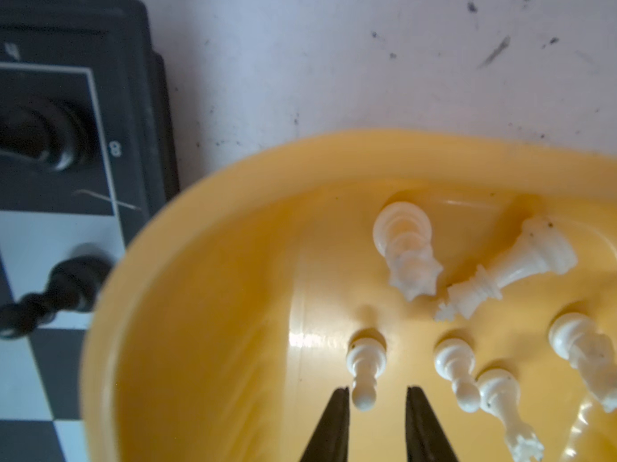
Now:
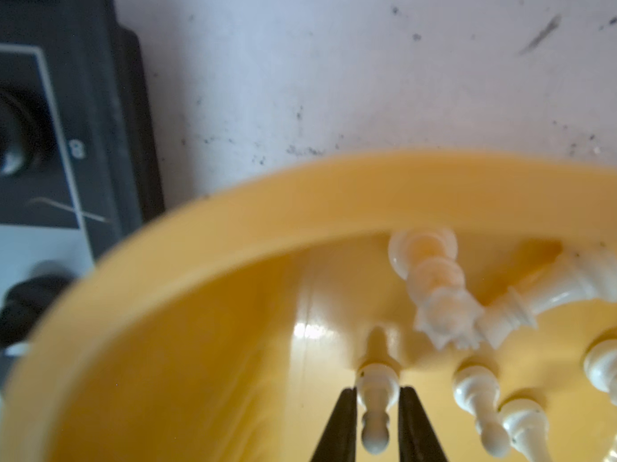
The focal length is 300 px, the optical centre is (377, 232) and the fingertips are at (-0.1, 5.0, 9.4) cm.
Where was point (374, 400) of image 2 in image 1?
[363, 367]
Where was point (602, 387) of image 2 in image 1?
[564, 355]
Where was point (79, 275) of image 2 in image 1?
[112, 255]
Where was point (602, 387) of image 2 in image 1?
[563, 354]
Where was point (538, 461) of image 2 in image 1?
[508, 418]
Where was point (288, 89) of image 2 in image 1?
[286, 99]
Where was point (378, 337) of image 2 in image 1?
[367, 314]
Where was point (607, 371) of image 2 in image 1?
[567, 339]
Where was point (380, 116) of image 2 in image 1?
[364, 120]
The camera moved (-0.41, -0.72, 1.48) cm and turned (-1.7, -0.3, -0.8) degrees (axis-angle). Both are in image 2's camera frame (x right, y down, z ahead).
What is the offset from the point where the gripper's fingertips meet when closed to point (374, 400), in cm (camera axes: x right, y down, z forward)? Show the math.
Match in image 1: (363, 367)
Lens distortion: small
Without the rotation = (363, 367) rotated by (1.7, 0.3, 0.8) degrees = (363, 356)
Parallax in y = 356 - 400 = -44 px
Pixels from centre = 356 - 232 = 124 px
Depth = (focal length * move down - pixels from centre * move ahead) / parallax = (300 * (-0.72) - 124 * 1.48) / (-44) = (-216 - 183.52) / (-44) = -399.52 / (-44) = 9.1 cm
Right of the camera ≈ -0.1 cm
Down from the camera ≈ 4.7 cm
From the fingertips = (right, down, depth) - fingertips = (-0.1, 4.7, 9.1) - (-0.1, 5.0, 9.4) = (0.0, -0.3, -0.3) cm
Would closing now pinch that exact spot? yes
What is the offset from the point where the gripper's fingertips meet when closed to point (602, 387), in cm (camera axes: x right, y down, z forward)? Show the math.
Match in image 1: (564, 355)
Lens distortion: small
Without the rotation = (564, 355) rotated by (1.7, 0.3, 0.8) degrees = (562, 348)
Parallax in x = 562 - 602 = -40 px
Pixels from centre = 562 - 377 = 185 px
Depth = (focal length * move right - pixels from centre * move ahead) / parallax = (300 * (-0.41) - 185 * 1.48) / (-40) = (-123 - 273.8) / (-40) = -396.8 / (-40) = 9.9 cm
Right of the camera ≈ 7.5 cm
Down from the camera ≈ 4.8 cm
From the fingertips = (right, down, depth) - fingertips = (7.5, 4.8, 9.9) - (-0.1, 5.0, 9.4) = (7.6, -0.2, 0.5) cm
Would closing now pinch that exact spot? no
